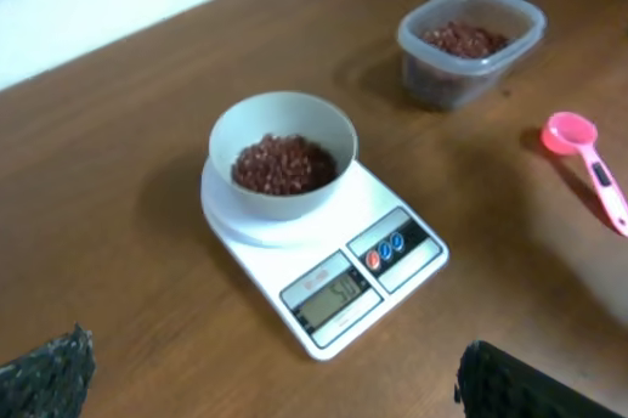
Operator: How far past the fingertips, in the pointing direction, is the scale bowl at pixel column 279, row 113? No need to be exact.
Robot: 300 mm
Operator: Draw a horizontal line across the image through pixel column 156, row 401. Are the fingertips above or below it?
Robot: above
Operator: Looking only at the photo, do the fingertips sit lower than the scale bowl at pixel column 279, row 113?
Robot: yes
